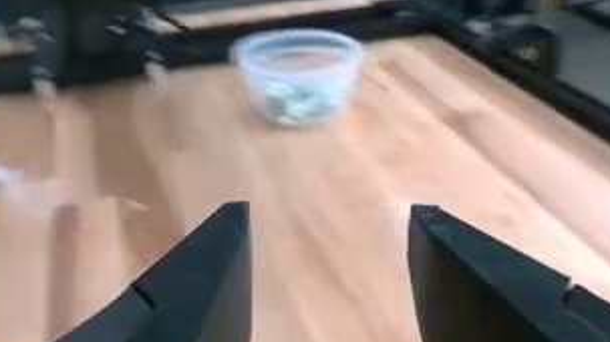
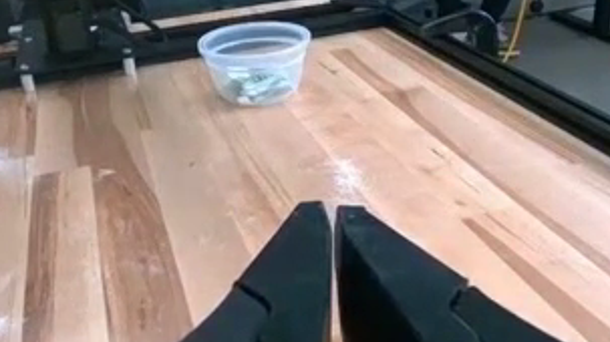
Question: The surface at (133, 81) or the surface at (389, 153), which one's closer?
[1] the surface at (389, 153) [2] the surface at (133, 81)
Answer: 1

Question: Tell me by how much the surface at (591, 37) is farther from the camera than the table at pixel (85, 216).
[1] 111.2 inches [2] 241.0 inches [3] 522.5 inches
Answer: 1

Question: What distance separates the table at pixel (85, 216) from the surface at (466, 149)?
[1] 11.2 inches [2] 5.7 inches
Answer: 1

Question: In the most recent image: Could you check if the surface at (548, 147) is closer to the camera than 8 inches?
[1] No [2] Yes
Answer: 1

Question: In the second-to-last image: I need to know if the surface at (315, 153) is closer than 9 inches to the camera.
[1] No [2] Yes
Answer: 1

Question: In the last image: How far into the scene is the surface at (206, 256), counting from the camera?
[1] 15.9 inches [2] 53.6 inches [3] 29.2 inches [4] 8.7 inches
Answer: 1

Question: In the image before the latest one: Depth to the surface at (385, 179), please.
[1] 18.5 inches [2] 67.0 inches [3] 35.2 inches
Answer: 1

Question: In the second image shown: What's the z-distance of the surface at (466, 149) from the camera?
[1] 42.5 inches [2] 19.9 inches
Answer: 2

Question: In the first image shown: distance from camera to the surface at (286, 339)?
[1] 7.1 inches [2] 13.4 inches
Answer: 2

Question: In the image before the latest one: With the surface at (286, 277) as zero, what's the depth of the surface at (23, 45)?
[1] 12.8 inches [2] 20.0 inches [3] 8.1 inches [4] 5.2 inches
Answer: 1

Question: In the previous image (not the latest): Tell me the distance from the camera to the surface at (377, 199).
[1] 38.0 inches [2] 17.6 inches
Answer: 2

